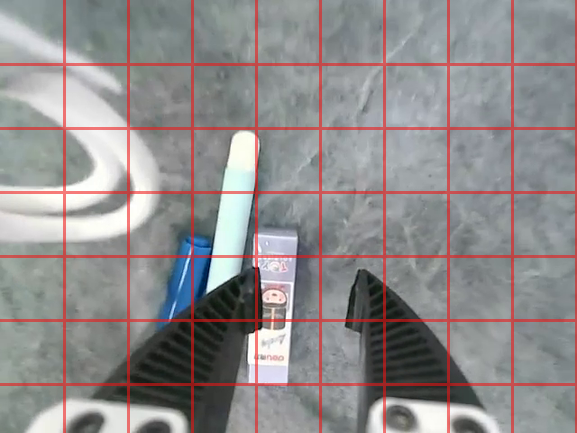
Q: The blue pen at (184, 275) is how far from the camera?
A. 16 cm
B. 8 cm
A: A
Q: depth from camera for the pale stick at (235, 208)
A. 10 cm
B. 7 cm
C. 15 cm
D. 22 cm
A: C
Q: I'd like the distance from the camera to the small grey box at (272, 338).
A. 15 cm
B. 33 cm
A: A
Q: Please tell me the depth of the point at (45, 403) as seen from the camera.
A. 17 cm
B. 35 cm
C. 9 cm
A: A
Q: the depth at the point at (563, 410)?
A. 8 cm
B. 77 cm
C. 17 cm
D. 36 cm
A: C
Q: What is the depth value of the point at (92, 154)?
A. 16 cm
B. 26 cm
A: A
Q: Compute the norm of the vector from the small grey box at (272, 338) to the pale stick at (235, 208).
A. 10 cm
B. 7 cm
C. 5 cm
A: C
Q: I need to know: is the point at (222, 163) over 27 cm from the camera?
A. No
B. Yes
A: A
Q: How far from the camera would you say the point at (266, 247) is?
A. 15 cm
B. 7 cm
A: A
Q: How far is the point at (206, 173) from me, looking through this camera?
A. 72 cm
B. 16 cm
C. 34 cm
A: B
